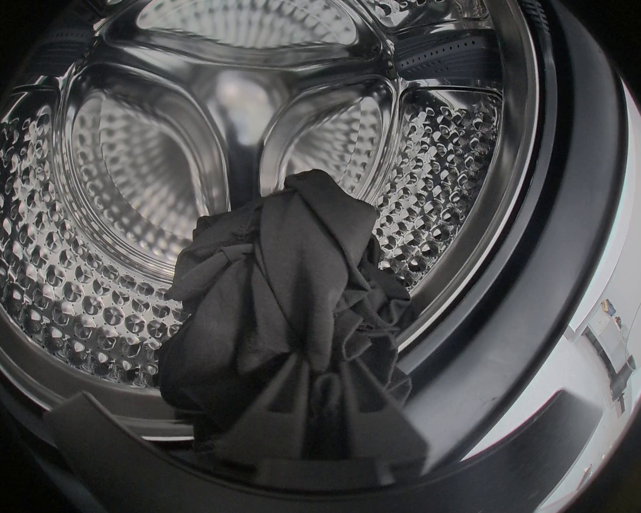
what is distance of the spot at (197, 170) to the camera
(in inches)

The spot at (197, 170) sits about 6.0 in away.

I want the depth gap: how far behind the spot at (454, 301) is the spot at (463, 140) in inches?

Around 3.0 in deeper.

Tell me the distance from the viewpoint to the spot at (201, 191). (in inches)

The depth is 6.7 in.

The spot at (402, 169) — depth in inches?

I'd estimate 10.5 in.

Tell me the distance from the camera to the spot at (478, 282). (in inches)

3.5 in.

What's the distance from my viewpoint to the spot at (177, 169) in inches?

About 5.9 in from the camera.

